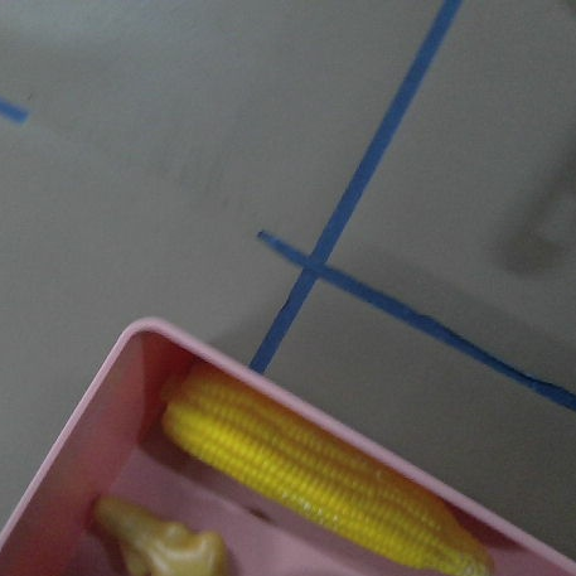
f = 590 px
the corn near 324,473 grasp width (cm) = 4.2
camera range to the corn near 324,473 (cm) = 28.5
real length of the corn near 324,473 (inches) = 7.3
